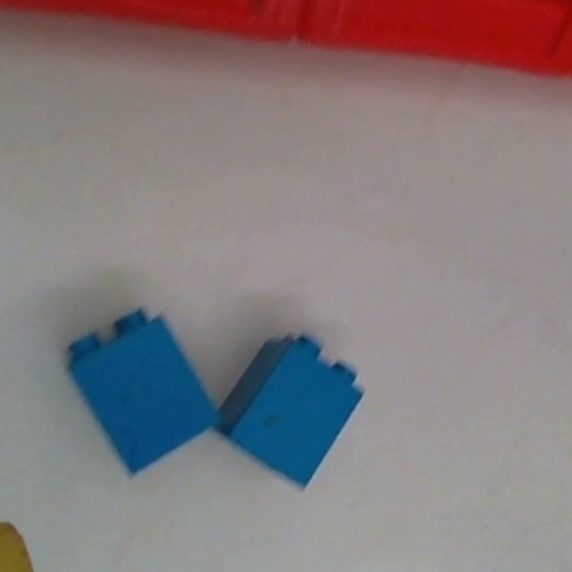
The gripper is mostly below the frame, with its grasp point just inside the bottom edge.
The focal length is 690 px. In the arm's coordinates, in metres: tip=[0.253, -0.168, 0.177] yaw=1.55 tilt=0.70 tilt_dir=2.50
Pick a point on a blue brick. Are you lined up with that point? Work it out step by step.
Blue brick: pixel (144, 393)
Where the gripper would land if lowered straight down: (171, 447)
Error right in the image: about -0.013 m
Error up in the image: about 0.020 m
Image right, in the arm's axes = (cos(yaw), sin(yaw)) = (cos(1.55), sin(1.55)) = (0.021, 1.000)
Image up, in the arm's axes = (-sin(yaw), cos(yaw)) = (-1.000, 0.021)
Move = error right * image right + error up * image up = -0.013 * (0.021, 1.000) + 0.020 * (-1.000, 0.021) = (-0.020, -0.013) m
New position = tip + move = (0.253, -0.168) + (-0.020, -0.013) = (0.233, -0.181) m
Length of the move = sqrt((-0.020)^2 + (-0.013)^2) = 0.024 m
Lined up (within 0.02 m)? 0.024 >= 0.02, so no
